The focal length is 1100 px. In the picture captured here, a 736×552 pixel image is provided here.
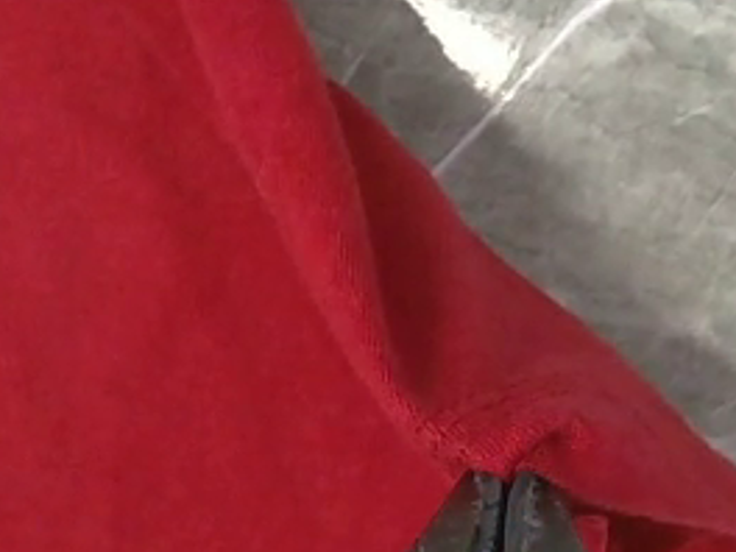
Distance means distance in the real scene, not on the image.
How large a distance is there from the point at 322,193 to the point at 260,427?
0.290 feet

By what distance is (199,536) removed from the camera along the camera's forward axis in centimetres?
28.2

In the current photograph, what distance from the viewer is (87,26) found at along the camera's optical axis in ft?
0.920

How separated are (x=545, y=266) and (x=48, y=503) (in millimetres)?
141

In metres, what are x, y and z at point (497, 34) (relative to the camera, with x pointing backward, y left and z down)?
(-0.259, -0.031, -0.056)

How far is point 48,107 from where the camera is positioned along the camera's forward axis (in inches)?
11.27

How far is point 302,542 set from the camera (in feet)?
0.898

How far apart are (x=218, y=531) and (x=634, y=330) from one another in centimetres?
11.5

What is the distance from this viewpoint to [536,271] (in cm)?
26.1

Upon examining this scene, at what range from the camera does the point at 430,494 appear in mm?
261

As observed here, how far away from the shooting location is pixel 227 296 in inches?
10.82

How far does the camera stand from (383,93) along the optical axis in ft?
0.883

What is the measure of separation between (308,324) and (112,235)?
5.5 centimetres

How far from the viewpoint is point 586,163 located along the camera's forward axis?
0.838ft

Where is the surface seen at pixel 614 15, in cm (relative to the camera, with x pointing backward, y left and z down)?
(-25.1, -5.7, -6.0)

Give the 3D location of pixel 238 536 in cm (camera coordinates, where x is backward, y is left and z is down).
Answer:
(-27.9, 3.2, 6.5)
